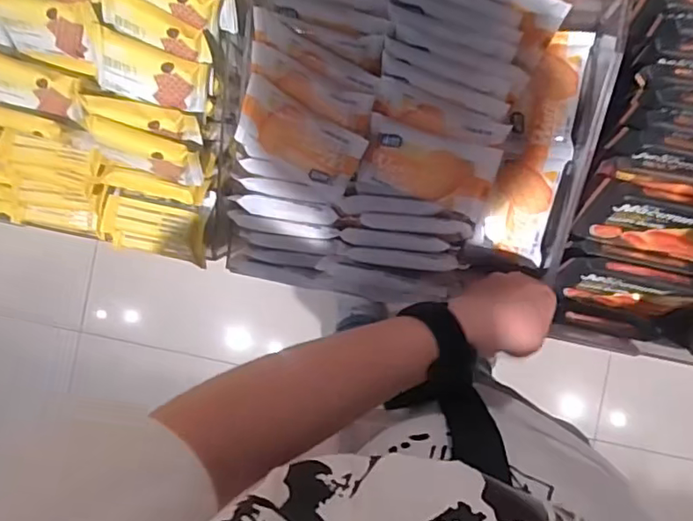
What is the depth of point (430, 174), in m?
0.473
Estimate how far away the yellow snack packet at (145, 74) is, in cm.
46.8
